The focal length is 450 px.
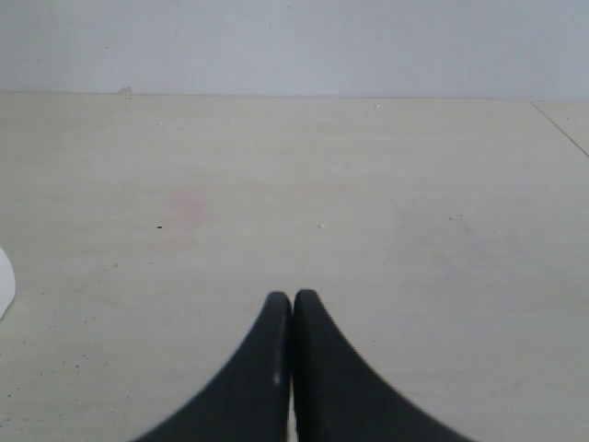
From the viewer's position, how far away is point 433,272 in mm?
368

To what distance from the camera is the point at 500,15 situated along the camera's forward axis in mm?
593

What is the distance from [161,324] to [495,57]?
56.0 centimetres

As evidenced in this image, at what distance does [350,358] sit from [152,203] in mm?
381

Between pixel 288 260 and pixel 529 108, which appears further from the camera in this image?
pixel 529 108

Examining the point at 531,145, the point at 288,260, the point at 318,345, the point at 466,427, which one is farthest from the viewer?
the point at 531,145

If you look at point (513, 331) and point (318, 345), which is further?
point (513, 331)

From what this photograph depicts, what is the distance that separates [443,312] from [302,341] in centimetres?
27.0

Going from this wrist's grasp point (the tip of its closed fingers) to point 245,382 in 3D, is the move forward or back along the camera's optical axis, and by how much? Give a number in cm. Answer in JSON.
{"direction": "back", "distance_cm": 4.5}

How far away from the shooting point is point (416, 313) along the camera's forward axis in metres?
0.332

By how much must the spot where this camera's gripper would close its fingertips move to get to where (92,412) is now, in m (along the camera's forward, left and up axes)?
(0.144, 0.115, -0.089)

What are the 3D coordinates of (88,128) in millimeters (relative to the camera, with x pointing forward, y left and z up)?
(563, 252, 91)

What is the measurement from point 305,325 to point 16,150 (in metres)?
0.527

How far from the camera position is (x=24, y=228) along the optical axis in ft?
1.310

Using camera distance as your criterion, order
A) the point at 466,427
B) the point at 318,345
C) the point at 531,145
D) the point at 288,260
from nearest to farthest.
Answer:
the point at 318,345
the point at 466,427
the point at 288,260
the point at 531,145

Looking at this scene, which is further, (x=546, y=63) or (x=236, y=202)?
(x=546, y=63)

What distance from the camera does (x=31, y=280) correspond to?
34.8 centimetres

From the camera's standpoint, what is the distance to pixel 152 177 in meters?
0.475

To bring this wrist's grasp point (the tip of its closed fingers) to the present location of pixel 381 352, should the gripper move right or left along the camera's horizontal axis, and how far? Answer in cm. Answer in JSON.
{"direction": "right", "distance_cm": 5.9}

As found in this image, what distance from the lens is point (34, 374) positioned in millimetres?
283

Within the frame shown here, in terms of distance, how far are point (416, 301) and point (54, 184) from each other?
36.3cm

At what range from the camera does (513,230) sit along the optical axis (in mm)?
417

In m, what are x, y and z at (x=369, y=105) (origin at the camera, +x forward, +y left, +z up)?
(0.648, -0.109, 0.139)

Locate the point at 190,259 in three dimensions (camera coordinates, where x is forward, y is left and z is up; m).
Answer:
(0.372, 0.084, -0.046)

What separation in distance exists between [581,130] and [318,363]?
65.0cm

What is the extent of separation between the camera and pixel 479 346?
310 millimetres

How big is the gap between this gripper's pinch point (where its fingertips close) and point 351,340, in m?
0.204
